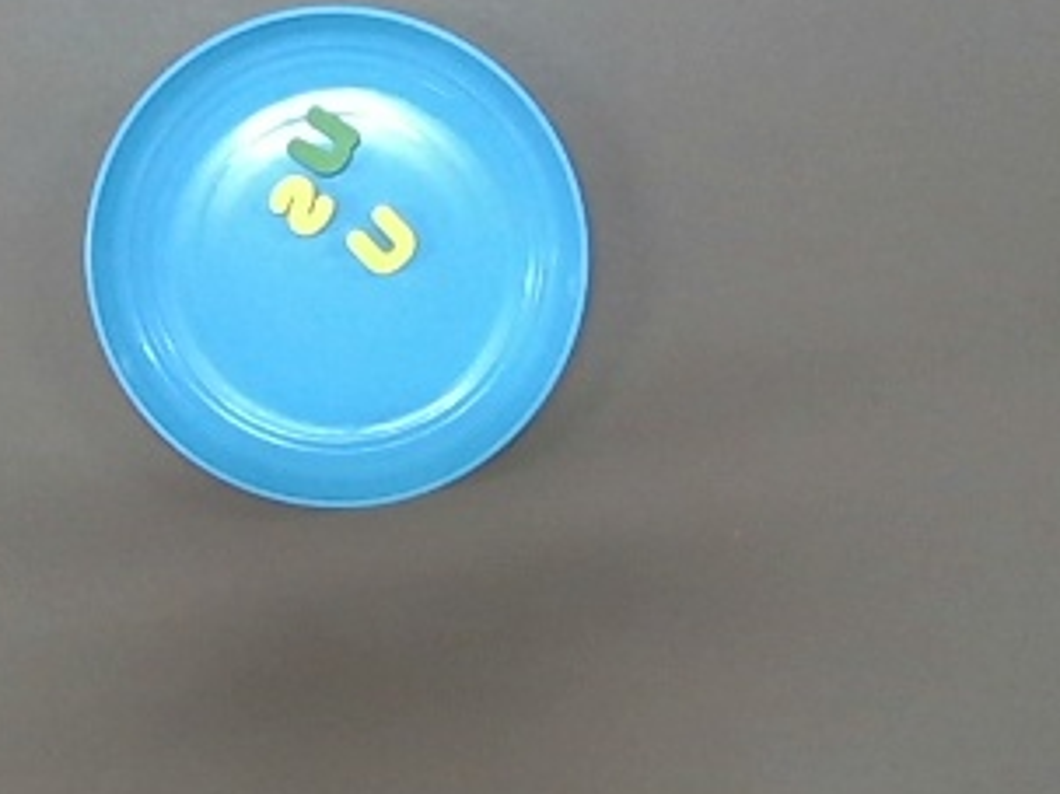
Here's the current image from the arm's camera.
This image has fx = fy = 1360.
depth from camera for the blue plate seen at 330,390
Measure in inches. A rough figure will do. 22 inches.
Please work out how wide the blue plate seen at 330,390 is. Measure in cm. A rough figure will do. 20 centimeters.
